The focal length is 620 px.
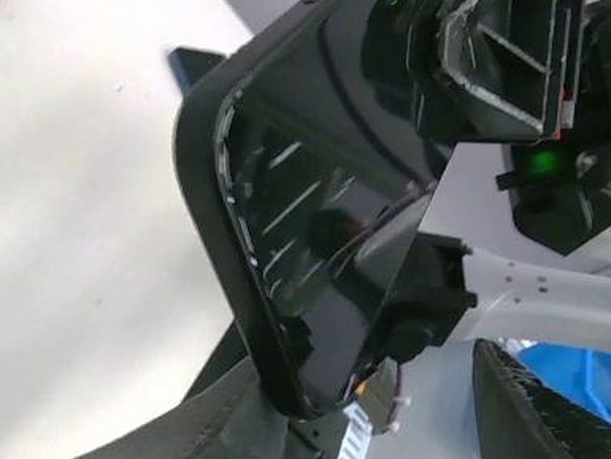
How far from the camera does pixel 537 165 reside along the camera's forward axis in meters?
0.343

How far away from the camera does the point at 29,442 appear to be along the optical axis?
34.7 centimetres

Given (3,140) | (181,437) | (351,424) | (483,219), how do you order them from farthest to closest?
1. (483,219)
2. (351,424)
3. (3,140)
4. (181,437)

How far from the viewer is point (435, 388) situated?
2.113ft

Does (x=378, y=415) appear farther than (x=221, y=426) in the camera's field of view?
Yes

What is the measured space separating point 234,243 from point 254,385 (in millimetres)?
31

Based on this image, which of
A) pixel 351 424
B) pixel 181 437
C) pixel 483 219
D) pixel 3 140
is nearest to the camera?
pixel 181 437

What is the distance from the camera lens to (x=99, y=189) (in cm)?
45.7

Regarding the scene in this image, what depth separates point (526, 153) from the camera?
1.129ft

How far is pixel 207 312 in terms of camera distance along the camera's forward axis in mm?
475

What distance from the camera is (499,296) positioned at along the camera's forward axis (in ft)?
1.497

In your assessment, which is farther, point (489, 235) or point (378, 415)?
point (489, 235)

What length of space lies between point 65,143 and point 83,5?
14.0 cm

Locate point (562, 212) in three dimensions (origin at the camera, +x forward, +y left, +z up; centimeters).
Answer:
(34.5, -14.8, 1.1)

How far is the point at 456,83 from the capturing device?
0.181 metres

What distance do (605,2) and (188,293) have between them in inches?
13.03

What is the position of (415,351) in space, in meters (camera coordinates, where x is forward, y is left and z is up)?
(0.462, -0.083, -0.093)

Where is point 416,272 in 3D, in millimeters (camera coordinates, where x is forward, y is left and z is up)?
(451, -82, -31)

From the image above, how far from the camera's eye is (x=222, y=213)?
0.308 ft

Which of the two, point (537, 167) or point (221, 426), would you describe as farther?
point (537, 167)

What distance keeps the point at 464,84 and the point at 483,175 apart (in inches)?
23.27

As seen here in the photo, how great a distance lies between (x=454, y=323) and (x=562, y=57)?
25.9 cm

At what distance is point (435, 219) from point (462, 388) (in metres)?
0.224
